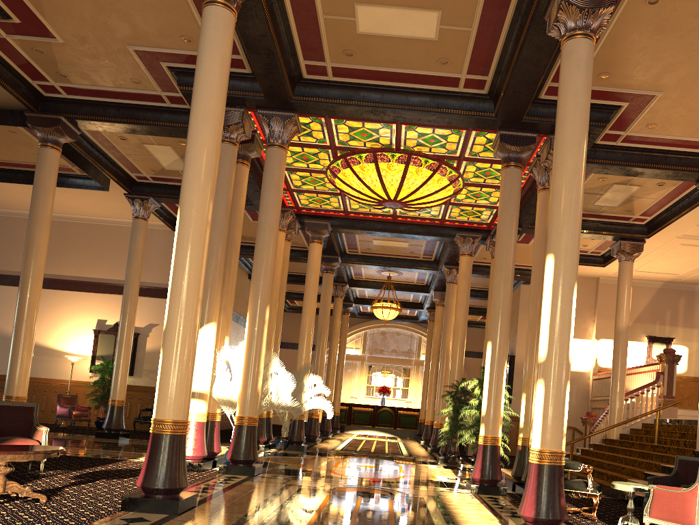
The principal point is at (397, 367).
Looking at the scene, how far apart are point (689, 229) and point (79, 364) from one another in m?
17.4

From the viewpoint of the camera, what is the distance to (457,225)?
15.6 m

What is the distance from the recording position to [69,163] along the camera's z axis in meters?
13.5

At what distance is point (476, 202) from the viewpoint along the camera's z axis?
547 inches

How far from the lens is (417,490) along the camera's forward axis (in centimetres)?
918

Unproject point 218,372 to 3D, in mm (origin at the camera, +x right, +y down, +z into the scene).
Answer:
(-3007, 76, 10019)

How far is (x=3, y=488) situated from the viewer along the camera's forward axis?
227 inches

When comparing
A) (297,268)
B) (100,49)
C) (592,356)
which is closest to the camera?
(100,49)

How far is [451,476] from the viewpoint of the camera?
1164 centimetres

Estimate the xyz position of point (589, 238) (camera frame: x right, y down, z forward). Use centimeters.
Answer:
(484, -327, 1500)

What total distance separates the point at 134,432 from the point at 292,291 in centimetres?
1169

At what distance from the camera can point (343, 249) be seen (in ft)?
61.7

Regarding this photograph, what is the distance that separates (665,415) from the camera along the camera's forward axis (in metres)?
14.6

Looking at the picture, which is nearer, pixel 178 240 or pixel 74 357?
pixel 178 240

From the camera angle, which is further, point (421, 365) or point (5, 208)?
point (421, 365)

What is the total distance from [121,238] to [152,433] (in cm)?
1419

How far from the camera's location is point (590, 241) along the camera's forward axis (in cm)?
1620

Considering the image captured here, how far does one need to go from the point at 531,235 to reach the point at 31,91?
11.6 m

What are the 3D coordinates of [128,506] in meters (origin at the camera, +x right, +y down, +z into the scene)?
(-2.61, 1.36, 5.84)

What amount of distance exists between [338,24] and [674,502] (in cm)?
721

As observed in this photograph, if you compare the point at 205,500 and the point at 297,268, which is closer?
the point at 205,500

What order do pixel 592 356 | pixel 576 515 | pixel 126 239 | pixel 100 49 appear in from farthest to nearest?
pixel 592 356 → pixel 126 239 → pixel 100 49 → pixel 576 515

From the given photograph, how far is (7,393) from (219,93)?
7.00 metres
